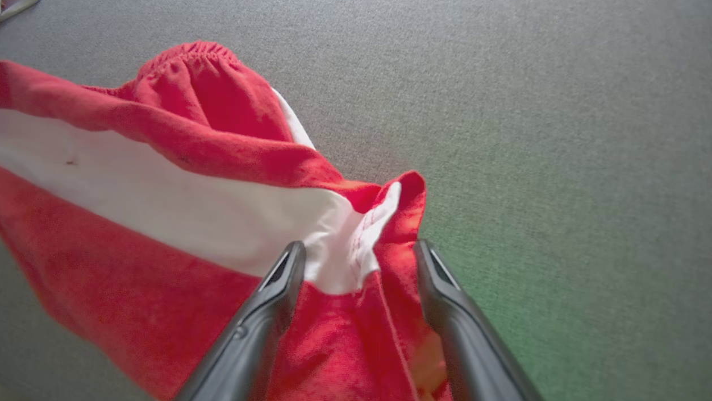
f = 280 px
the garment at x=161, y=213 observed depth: 10.5cm.
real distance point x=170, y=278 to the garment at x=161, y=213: 2.5cm.
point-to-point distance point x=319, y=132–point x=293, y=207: 6.3cm.
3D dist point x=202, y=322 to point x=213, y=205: 4.2cm.
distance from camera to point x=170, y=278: 10.0cm.
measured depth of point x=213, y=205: 10.5cm.
